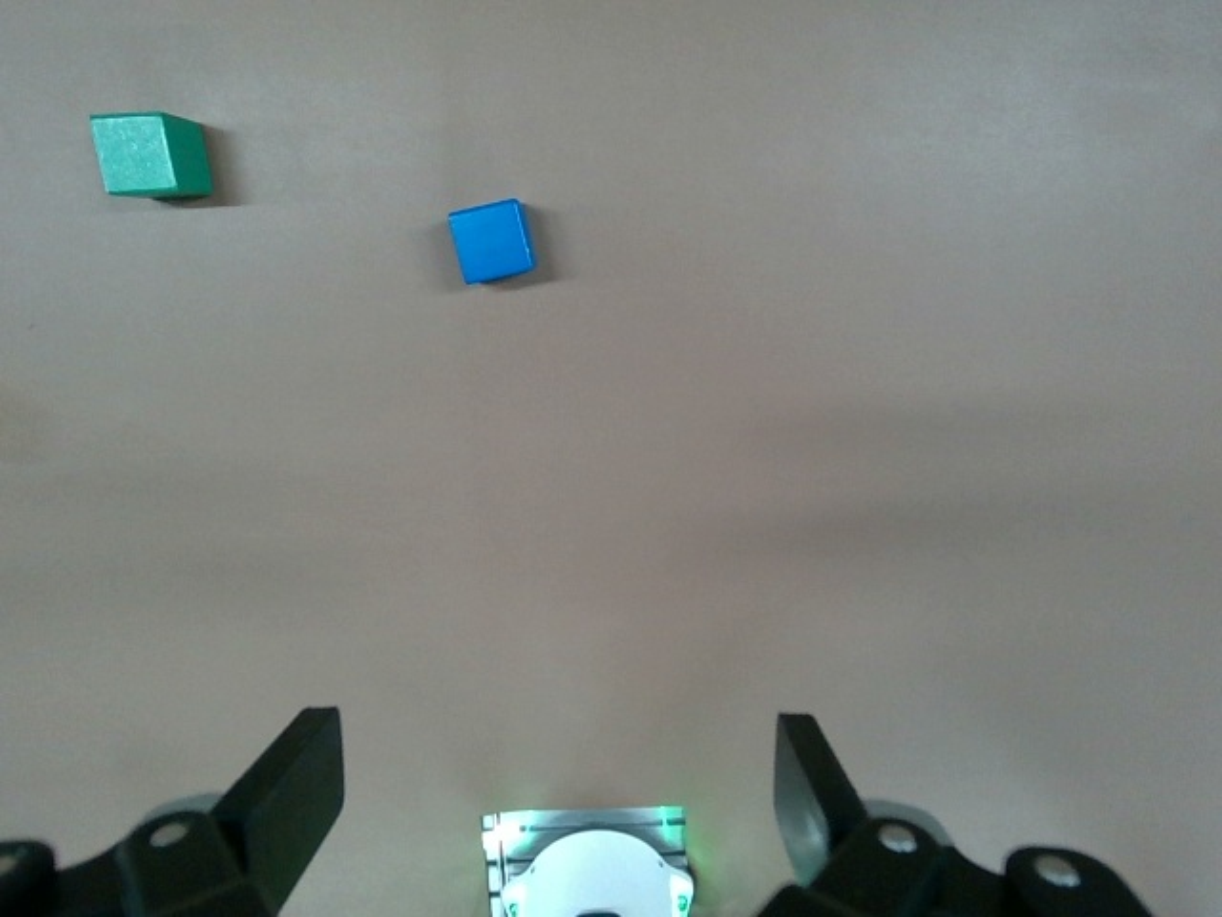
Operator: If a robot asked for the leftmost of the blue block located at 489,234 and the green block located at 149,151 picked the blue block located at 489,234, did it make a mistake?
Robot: yes
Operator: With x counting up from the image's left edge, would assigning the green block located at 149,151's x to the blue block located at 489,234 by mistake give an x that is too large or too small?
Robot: too small
